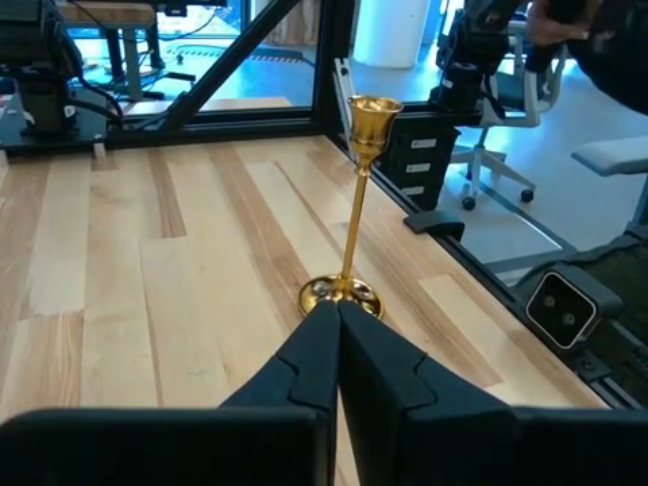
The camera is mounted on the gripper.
Q: So how far is point (604, 224) from point (363, 380)? Report lengths in cm. No need to be exact.
A: 266 centimeters
Q: Is point (604, 224) more distant from the camera than 500 centimeters?
A: No
Q: How much further away from here is point (521, 231) than point (363, 380)? Report lengths in cm. No need to be exact.
A: 211 centimeters
Q: Can you tell me which is farther away, point (438, 182) or point (108, 296)?
A: Point (438, 182)
Q: How far back from the lens is point (408, 276)? Report lengths in cm. No need to be exact.
A: 40 centimeters
Q: i need the depth for point (168, 434)
Report lengths in cm. No need to be exact.
A: 3 centimeters
